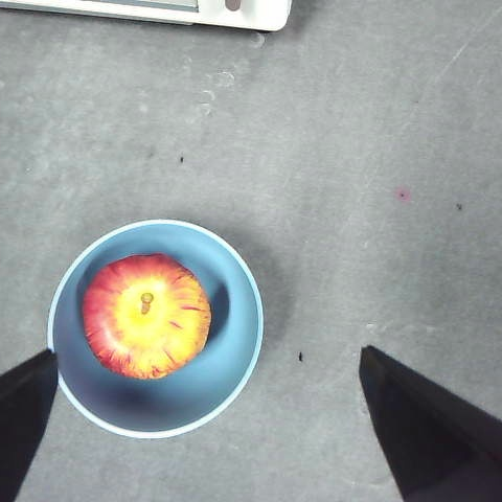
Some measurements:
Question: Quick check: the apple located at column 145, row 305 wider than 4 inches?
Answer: Nope

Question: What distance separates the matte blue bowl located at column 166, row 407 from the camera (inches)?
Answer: Judging by eye, the matte blue bowl located at column 166, row 407 is 10.5 inches from the camera.

